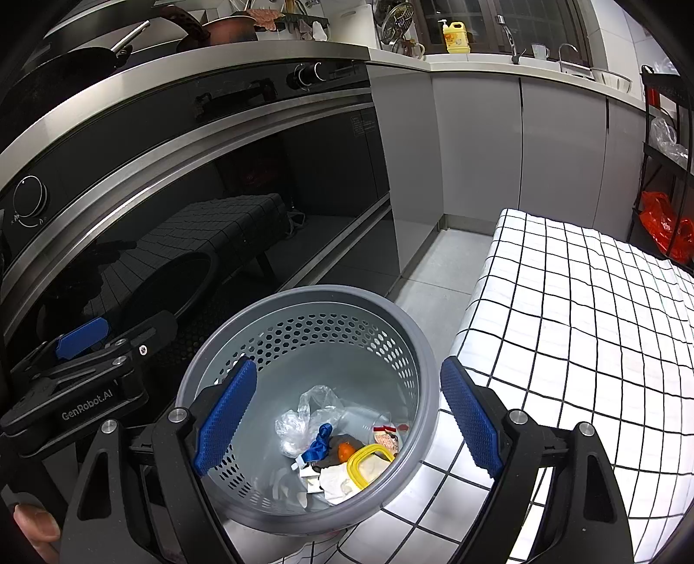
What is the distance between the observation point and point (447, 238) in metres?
1.137

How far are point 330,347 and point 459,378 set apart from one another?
285 millimetres

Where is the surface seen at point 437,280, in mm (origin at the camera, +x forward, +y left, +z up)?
(958, -330, 57)

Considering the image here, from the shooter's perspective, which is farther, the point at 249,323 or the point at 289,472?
the point at 289,472

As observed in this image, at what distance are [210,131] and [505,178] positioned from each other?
3.428 feet

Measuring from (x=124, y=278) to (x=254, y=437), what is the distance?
285 millimetres

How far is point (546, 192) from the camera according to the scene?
788 mm

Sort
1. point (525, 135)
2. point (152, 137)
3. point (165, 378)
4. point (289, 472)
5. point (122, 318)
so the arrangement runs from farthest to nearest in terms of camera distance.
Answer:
point (525, 135) → point (289, 472) → point (165, 378) → point (122, 318) → point (152, 137)

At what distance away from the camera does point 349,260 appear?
0.610 meters

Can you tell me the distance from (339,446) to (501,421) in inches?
14.10

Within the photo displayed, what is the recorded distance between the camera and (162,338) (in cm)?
12.1

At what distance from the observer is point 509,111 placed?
67.2cm

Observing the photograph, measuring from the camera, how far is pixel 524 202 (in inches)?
34.69

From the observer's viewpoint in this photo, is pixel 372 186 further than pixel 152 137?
Yes

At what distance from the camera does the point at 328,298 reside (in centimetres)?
31.6

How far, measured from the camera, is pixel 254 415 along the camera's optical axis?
34.5 centimetres

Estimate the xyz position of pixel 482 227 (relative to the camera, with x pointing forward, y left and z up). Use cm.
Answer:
(107.8, -60.7, 31.4)
